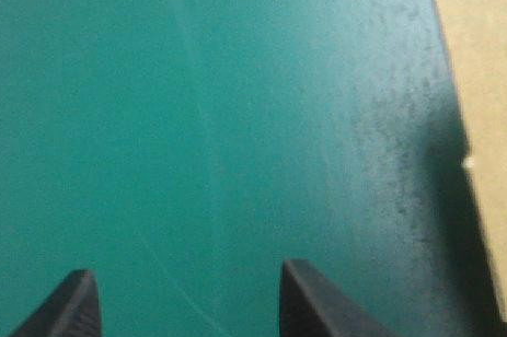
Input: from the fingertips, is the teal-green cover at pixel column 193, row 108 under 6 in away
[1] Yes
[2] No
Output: [2]
